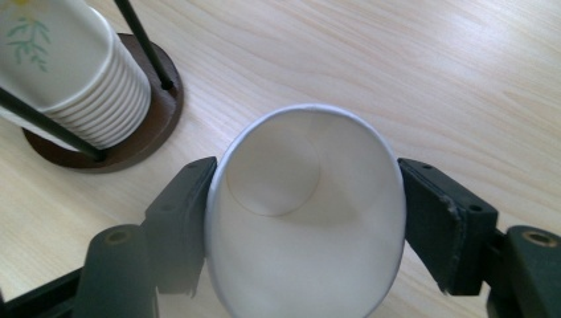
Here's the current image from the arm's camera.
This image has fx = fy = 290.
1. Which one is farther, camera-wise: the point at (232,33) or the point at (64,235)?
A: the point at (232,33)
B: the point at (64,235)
A
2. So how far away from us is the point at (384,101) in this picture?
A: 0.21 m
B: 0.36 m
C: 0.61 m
A
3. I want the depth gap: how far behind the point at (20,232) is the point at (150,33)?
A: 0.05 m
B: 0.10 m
A
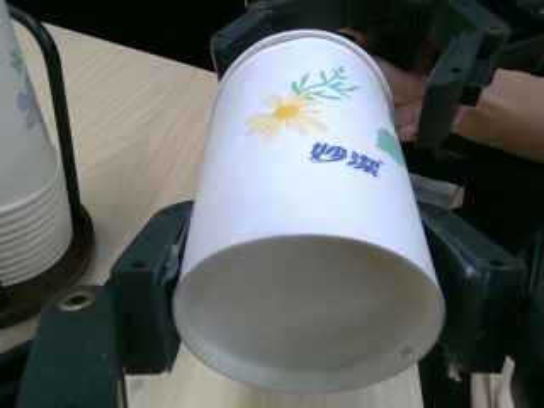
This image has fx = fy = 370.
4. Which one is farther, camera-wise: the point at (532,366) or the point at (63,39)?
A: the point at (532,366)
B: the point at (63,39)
B
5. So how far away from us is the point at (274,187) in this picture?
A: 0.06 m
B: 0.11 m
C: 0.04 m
A
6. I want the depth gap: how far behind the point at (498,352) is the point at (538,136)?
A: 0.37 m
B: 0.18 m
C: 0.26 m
C
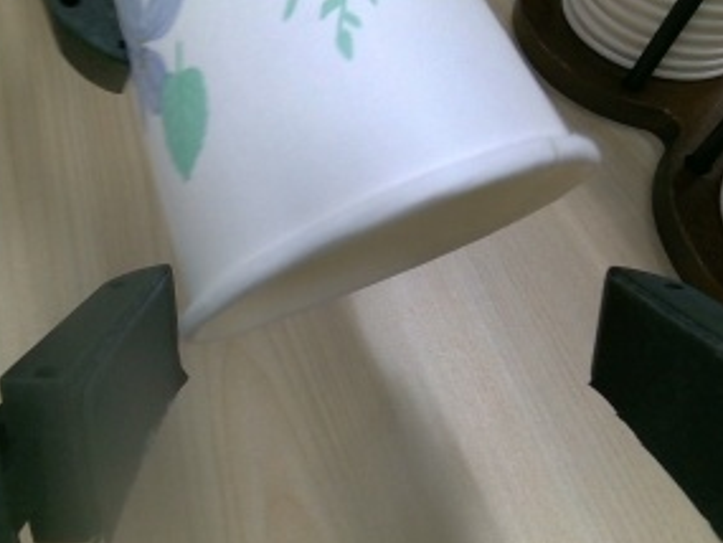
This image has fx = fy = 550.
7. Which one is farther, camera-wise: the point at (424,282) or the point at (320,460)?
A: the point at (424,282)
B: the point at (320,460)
A
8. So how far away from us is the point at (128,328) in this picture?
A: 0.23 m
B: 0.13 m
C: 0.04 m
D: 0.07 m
D
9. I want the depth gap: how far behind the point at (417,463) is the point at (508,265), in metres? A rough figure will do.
0.03 m
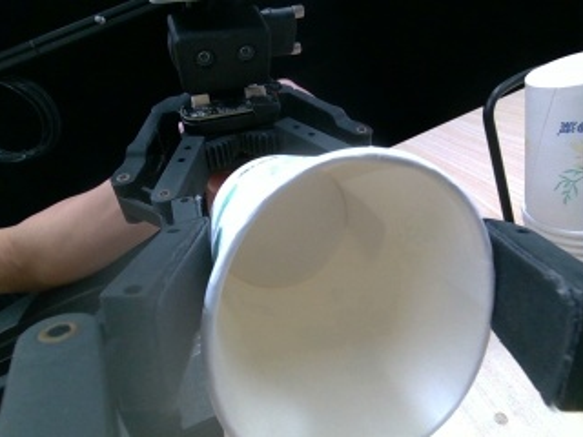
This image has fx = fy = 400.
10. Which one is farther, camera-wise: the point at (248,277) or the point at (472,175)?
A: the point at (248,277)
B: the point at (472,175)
B
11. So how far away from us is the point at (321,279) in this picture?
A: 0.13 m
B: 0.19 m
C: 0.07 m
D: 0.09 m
A
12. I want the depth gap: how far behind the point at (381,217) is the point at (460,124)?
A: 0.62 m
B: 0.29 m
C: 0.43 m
C
